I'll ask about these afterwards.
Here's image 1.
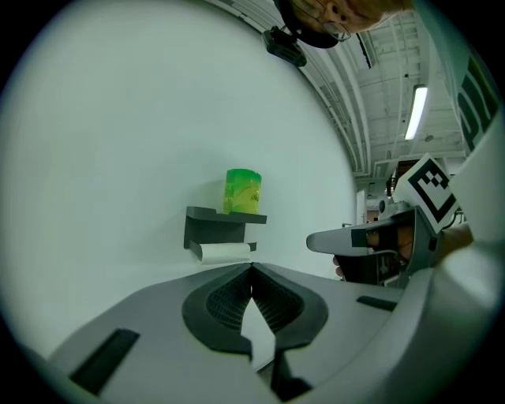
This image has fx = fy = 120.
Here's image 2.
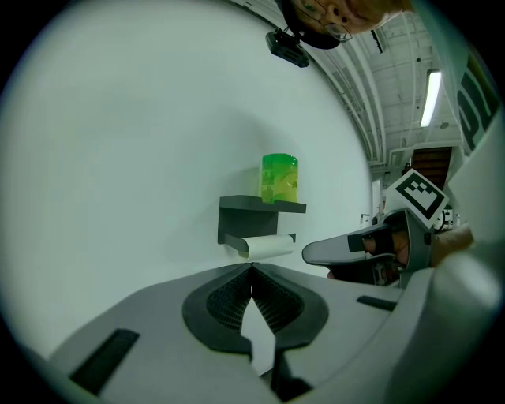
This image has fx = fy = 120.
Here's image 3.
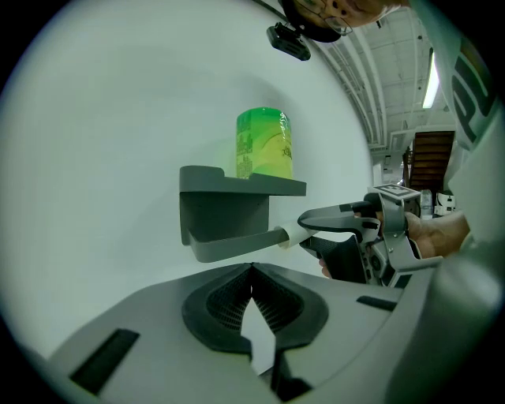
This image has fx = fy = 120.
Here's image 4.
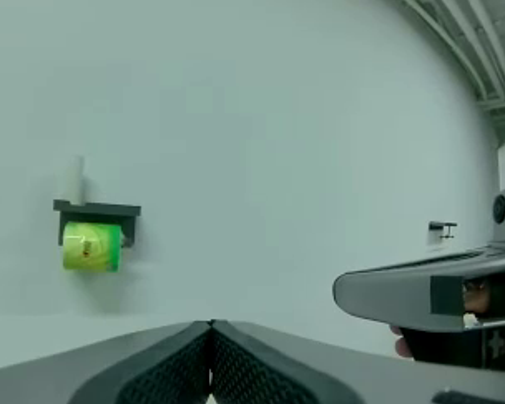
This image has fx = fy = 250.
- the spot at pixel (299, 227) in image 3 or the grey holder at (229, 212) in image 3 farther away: grey holder at (229, 212) in image 3
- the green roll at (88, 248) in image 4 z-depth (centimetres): 38.3
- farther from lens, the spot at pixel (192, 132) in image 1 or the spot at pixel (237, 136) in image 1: spot at pixel (237, 136) in image 1
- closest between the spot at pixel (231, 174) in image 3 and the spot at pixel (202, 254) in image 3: spot at pixel (202, 254) in image 3
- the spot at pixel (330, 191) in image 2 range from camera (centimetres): 54.6
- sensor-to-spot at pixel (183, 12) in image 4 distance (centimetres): 59.2
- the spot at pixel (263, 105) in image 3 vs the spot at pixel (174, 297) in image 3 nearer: spot at pixel (174, 297) in image 3
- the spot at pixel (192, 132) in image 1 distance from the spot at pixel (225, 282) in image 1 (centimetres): 32.3
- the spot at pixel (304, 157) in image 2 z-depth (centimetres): 40.5
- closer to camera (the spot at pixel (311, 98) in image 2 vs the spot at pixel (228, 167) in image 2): spot at pixel (228, 167) in image 2
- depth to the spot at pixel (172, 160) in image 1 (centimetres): 23.2
